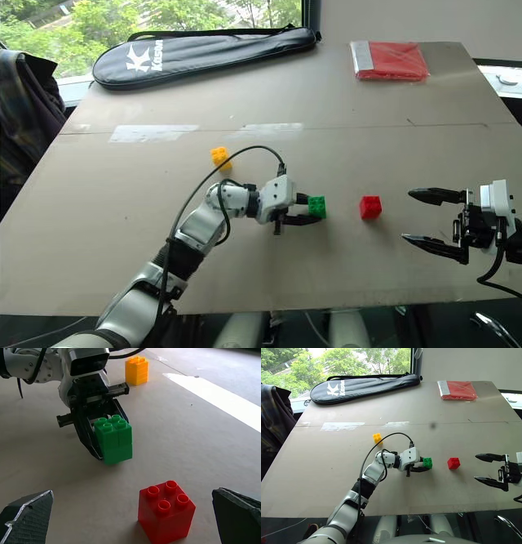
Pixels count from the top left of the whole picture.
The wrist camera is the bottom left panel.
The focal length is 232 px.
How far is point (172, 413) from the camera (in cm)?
33.1
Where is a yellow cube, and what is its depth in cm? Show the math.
Location: (137, 369)
Endpoints: (137, 355), (137, 385)
Apparent span = 385 − 355 = 30 px
True span ≈ 5.1 cm
Depth = focal length × true span ÷ apparent span = 232 × 5.1 ÷ 30 = 39.4 cm
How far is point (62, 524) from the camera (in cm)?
20.1
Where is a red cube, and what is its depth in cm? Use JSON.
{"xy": [166, 511], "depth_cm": 15.9}
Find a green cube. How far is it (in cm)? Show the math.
Location: (113, 438)
Endpoints: (110, 418), (120, 461)
Apparent span = √((120 − 110)² + (461 − 418)²) = 44 px
True span ≈ 4.6 cm
Depth = focal length × true span ÷ apparent span = 232 × 4.6 ÷ 44 = 24.3 cm
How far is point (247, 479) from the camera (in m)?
0.226
